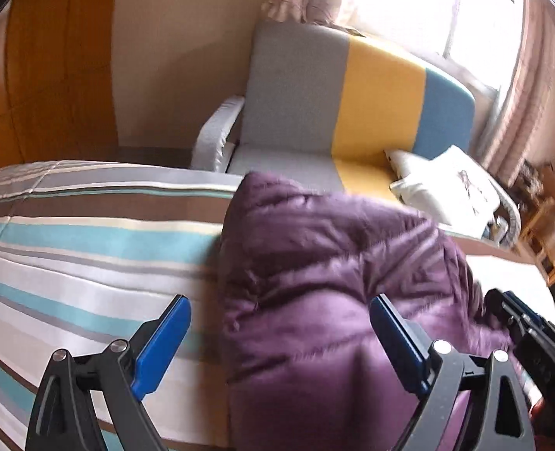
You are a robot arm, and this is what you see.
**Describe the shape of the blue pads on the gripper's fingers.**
Elongated with rounded ends

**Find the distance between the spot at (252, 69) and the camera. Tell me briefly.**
77.2 centimetres from the camera.

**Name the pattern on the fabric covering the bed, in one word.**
Striped

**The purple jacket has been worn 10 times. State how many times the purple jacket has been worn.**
The purple jacket has been worn 10 times.

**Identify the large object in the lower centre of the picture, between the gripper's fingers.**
It is a purple quilted puffer jacket.

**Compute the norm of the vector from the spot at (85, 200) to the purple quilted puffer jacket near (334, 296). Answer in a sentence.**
The distance is about 34.6 centimetres.

